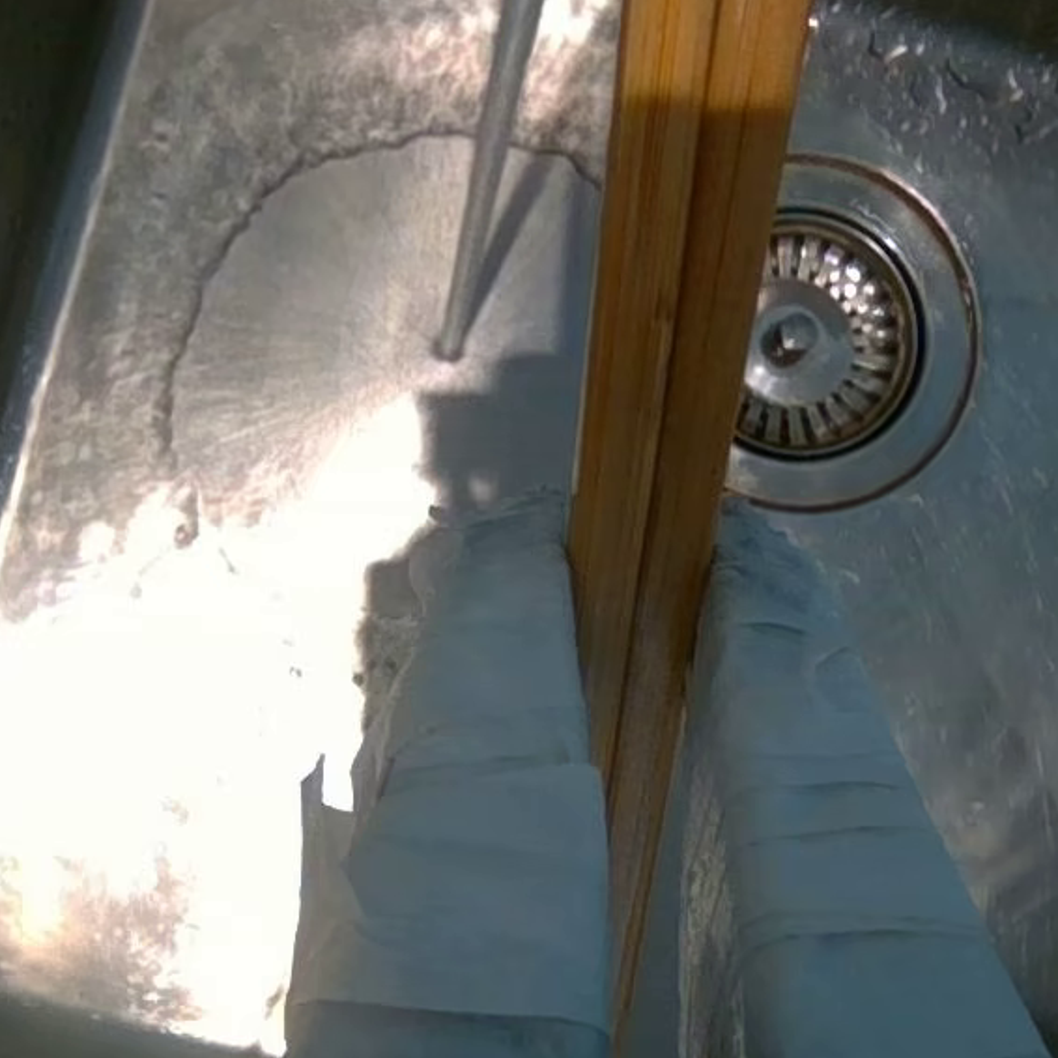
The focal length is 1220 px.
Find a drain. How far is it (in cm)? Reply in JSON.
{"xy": [862, 333], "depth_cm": 40.9}
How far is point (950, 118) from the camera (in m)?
0.411
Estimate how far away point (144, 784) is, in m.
0.377
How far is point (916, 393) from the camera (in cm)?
40.7
